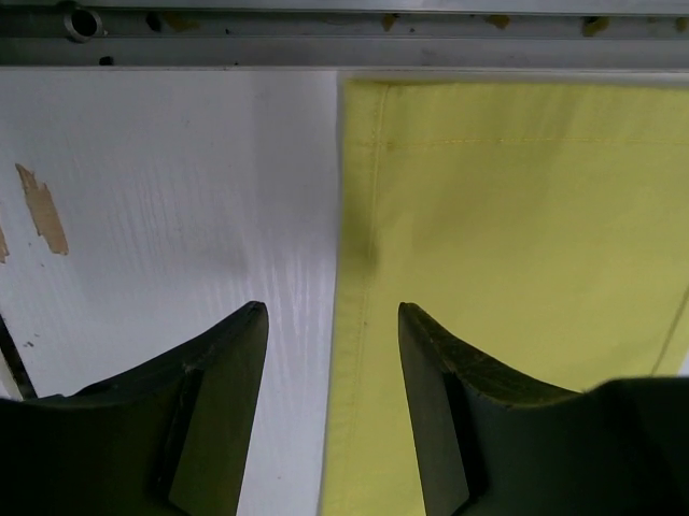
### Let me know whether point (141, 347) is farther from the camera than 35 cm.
No

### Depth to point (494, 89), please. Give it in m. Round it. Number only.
0.14

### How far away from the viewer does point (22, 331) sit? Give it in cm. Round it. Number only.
16

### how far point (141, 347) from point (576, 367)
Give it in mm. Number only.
205

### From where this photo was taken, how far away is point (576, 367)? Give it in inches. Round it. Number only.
8

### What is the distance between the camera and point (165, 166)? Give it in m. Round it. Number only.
0.14

